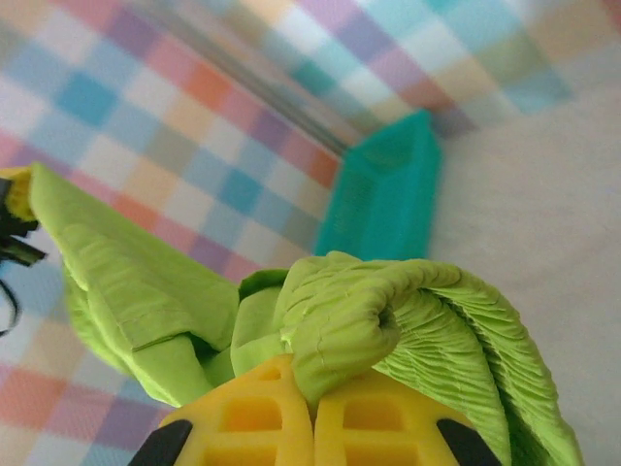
> Pixel (432, 424) is less than 1 inch from camera, true? True or false?
false
> What's the z-distance of pixel (23, 161) from the camera? In inches, please. Round it.
26
> quick check: pixel (332, 148) or pixel (616, 322) closer to cam?
pixel (616, 322)
> distance camera pixel (152, 117)
In inches, please. Round it.
31
> Pick the nearer of pixel (302, 411) and pixel (516, 90).
pixel (302, 411)
